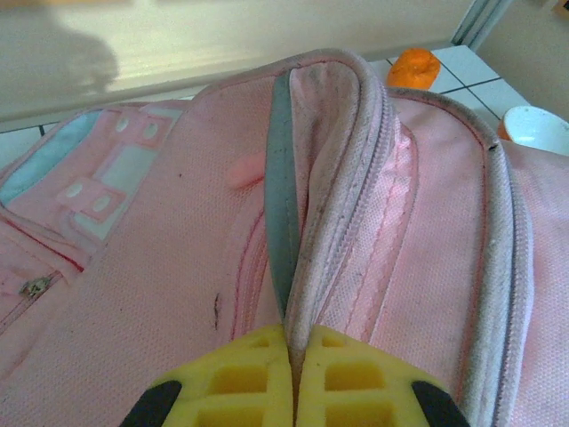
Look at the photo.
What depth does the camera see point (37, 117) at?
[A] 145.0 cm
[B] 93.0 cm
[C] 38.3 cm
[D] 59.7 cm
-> [C]
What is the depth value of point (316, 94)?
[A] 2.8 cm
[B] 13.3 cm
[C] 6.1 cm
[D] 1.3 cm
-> [B]
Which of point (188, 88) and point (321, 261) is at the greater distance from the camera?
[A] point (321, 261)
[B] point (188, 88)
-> [B]
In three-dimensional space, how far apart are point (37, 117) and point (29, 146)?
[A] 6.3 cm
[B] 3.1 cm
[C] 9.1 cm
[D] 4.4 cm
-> [D]
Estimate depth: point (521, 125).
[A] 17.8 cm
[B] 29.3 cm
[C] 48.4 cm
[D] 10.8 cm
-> [C]
